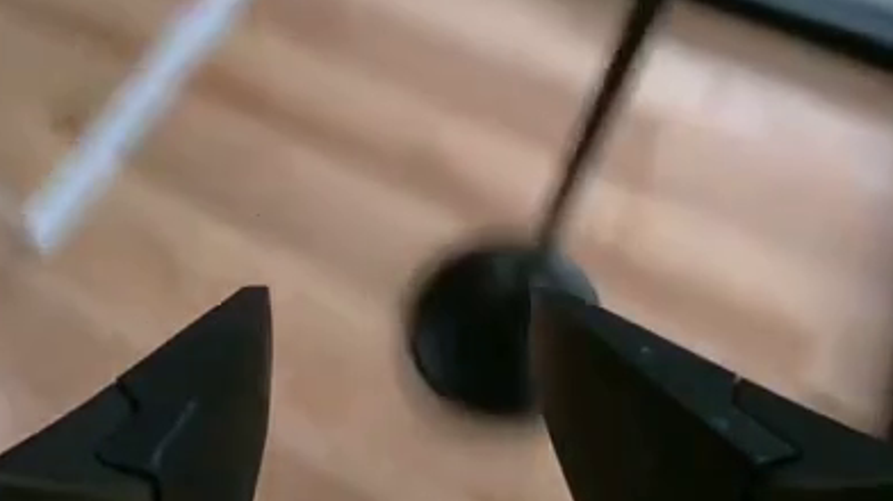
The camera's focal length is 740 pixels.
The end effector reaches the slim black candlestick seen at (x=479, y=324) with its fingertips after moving 3.7 cm to the right, 8.1 cm down and 13.3 cm forward.
